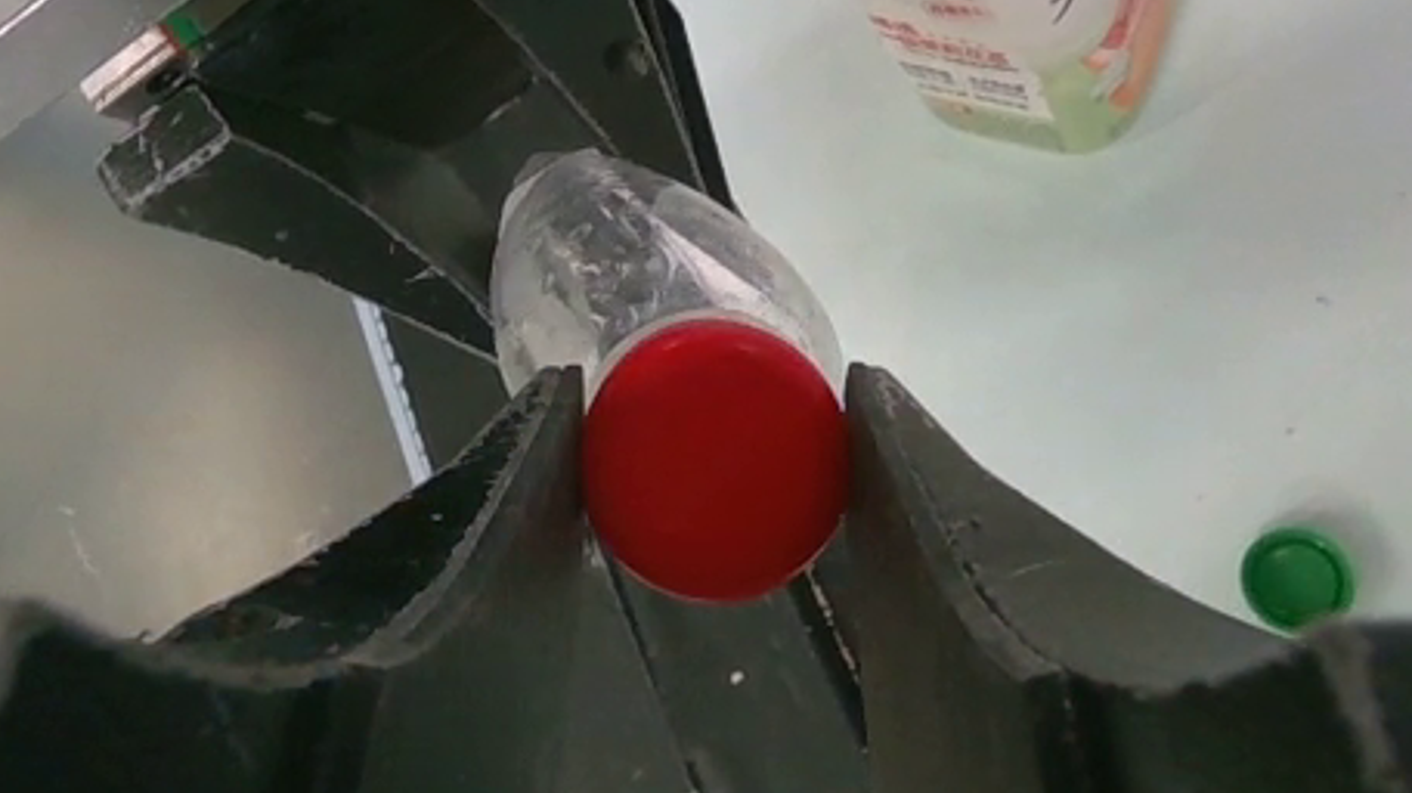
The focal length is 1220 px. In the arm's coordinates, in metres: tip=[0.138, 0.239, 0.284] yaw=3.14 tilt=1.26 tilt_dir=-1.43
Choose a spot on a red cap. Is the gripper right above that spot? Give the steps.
Red cap: at (716, 441)
Where the gripper would land: (716, 386)
Offset right in the image ≈ 0.005 m
Offset up in the image ≈ -0.009 m
Image right, in the arm's axes = (cos(yaw), sin(yaw)) = (cos(3.14), sin(3.14)) = (-1.000, 0.002)
Image up, in the arm's axes = (-sin(yaw), cos(yaw)) = (-0.002, -1.000)
Move = offset right × image right + offset up × image up = 0.005 × (-1.000, 0.002) + (-0.009) × (-0.002, -1.000) = (-0.005, 0.009) m
Goal = tip + move = (0.138, 0.239) + (-0.005, 0.009) = (0.133, 0.248) m
Length of the move = √((-0.005)² + 0.009²) = 0.010 m
Lined up (within 0.02 m)? 0.010 < 0.02, so yes
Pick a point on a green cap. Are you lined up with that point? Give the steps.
Green cap: at (1292, 568)
Where the gripper would land: (716, 386)
Offset right in the image ≈ 0.059 m
Offset up in the image ≈ -0.005 m
Image right, in the arm's axes = (cos(yaw), sin(yaw)) = (cos(3.14), sin(3.14)) = (-1.000, 0.002)
Image up, in the arm's axes = (-sin(yaw), cos(yaw)) = (-0.002, -1.000)
Move = offset right × image right + offset up × image up = 0.059 × (-1.000, 0.002) + (-0.005) × (-0.002, -1.000) = (-0.059, 0.005) m
Goal = tip + move = (0.138, 0.239) + (-0.059, 0.005) = (0.079, 0.244) m
Length of the move = √((-0.059)² + 0.005²) = 0.059 m
Lined up (within 0.02 m)? 0.059 ≥ 0.02, so no
